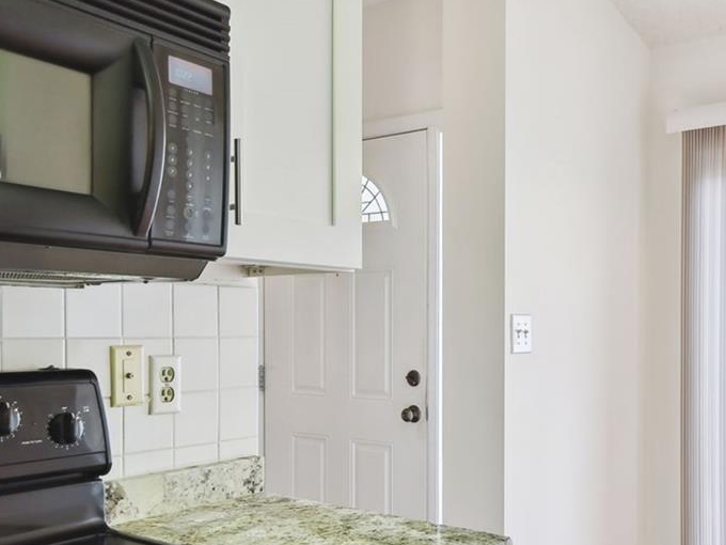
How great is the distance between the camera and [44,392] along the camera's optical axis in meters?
1.29

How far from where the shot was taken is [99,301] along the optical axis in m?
1.42

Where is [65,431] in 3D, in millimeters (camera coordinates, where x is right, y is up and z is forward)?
(-483, -266, 1301)

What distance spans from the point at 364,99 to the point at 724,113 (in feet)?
4.95

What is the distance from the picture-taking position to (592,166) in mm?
2901

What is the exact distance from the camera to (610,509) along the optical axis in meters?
2.98

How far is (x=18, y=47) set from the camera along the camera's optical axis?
3.33 feet

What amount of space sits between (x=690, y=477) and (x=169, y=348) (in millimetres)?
2465

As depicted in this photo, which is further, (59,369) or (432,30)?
(432,30)

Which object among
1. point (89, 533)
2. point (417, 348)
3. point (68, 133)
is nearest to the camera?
point (68, 133)

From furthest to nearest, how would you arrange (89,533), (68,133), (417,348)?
1. (417,348)
2. (89,533)
3. (68,133)

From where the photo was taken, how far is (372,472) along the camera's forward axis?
9.97 ft

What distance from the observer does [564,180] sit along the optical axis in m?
2.69

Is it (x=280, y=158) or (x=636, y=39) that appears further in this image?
(x=636, y=39)

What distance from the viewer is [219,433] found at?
1611 millimetres

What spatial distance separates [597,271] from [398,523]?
1.79 m

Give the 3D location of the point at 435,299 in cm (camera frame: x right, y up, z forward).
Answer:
(30, -11, 298)

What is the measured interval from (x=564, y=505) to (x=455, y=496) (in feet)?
1.68

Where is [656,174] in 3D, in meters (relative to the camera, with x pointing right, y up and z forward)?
(1.35, 0.44, 3.37)

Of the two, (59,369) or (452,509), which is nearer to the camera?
(59,369)

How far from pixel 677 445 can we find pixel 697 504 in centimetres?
28

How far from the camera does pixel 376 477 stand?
3024 millimetres

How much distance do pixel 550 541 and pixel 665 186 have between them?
171 centimetres
